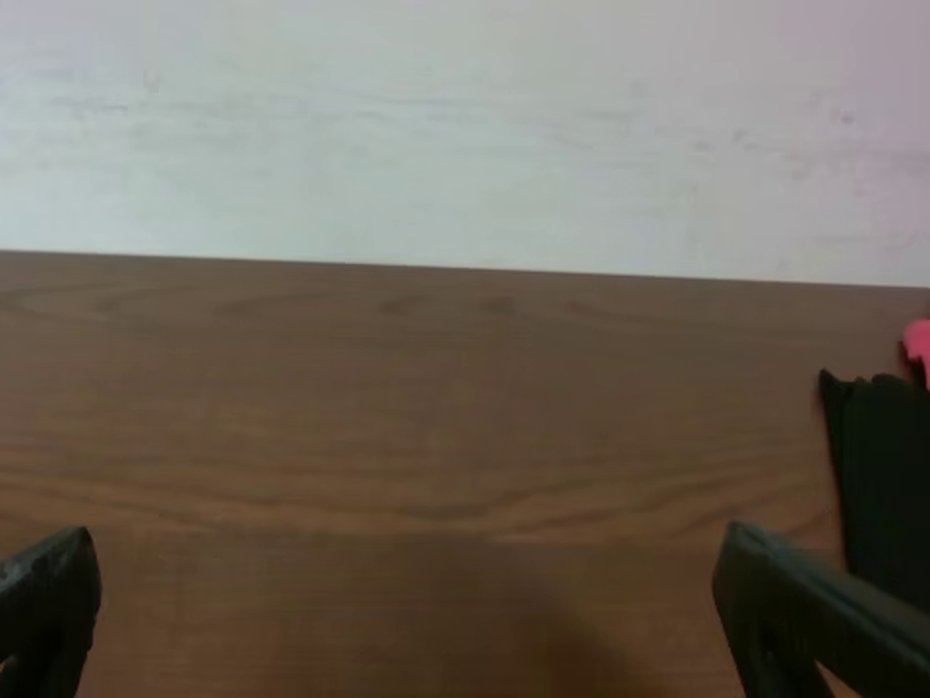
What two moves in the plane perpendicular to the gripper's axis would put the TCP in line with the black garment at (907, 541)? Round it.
right: 26 cm, down: 15 cm
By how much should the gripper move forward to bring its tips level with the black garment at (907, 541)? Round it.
roughly 18 cm
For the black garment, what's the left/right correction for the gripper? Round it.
right: 26 cm
